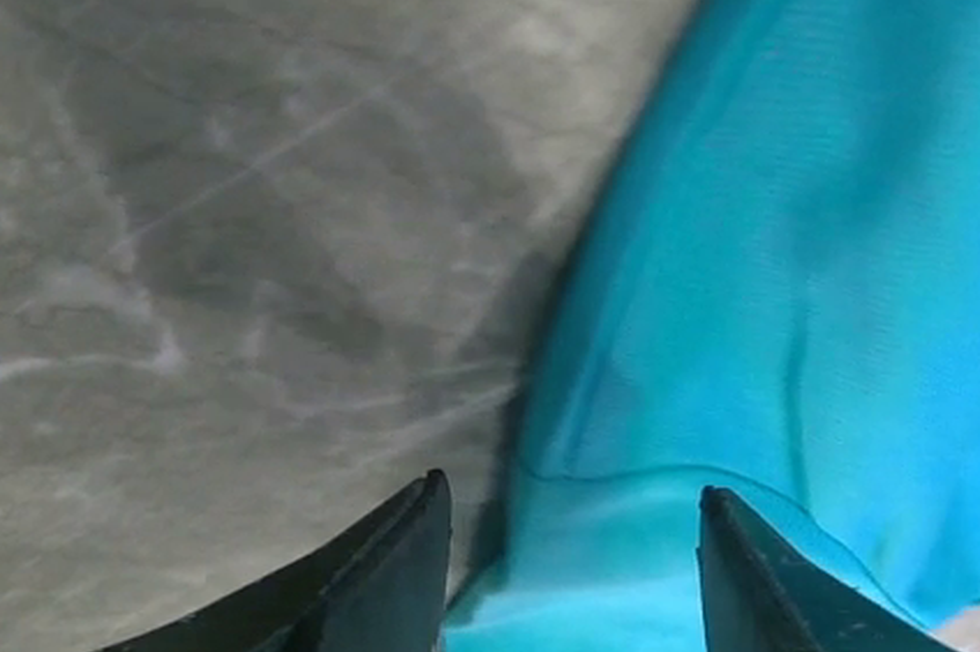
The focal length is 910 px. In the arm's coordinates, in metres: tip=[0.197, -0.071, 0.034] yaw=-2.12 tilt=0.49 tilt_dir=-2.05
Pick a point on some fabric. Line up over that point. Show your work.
Fabric: at (964, 267)
Where the gripper would land: (527, 425)
Gap right in the picture ≈ 0.080 m
Gap up in the picture ≈ 0.017 m
Picture right, in the arm's axes = (cos(yaw), sin(yaw)) = (cos(-2.12), sin(-2.12)) = (-0.522, -0.853)
Picture up, in the arm's axes = (-sin(yaw), cos(yaw)) = (0.853, -0.522)
Move = gap right × picture right + gap up × picture up = 0.080 × (-0.522, -0.853) + 0.017 × (0.853, -0.522) = (-0.027, -0.077) m
New position = tip + move = (0.197, -0.071) + (-0.027, -0.077) = (0.170, -0.148) m
Length of the move = √((-0.027)² + (-0.077)²) = 0.082 m
Lined up already (within 0.02 m)? 0.082 ≥ 0.02, so no
